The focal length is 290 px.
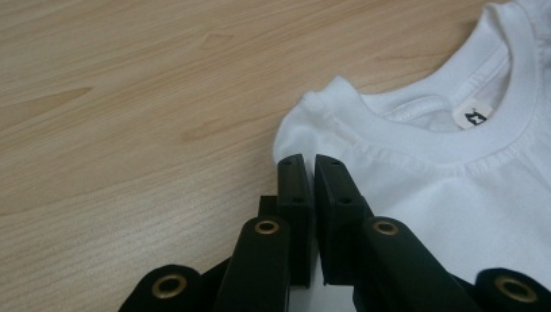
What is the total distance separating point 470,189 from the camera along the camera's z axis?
11.0cm

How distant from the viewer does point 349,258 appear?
0.247ft

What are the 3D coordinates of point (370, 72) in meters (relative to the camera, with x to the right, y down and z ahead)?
(0.053, -0.047, 0.164)

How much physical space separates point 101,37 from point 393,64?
0.573 feet

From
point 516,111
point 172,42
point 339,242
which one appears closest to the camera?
point 339,242

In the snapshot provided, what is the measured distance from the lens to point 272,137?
14.1cm

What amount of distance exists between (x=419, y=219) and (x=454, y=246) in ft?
0.04

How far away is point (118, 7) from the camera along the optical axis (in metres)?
0.19

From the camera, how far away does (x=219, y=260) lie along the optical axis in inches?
4.59

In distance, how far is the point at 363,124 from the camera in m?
0.13

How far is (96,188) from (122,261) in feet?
0.12

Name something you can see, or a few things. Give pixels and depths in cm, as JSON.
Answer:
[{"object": "white fabric", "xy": [458, 196], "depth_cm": 10.8}]

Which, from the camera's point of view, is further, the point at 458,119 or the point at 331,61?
the point at 331,61

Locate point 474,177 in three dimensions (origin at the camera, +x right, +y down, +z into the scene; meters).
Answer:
(0.079, 0.009, 0.115)

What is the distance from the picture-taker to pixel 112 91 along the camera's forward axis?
15.8 cm

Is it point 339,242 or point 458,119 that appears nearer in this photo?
point 339,242

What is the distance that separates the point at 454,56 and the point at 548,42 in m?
0.05

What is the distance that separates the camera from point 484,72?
0.16 m
